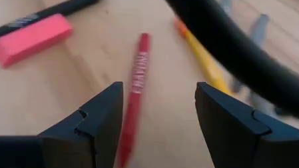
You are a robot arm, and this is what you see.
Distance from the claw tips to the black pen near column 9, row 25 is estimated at 11.2 centimeters.
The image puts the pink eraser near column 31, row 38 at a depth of 14.2 centimeters.
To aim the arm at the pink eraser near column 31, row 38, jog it 8.3 centimeters left and 1.5 centimeters up.
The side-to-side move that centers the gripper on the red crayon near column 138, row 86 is 1.3 centimeters left.
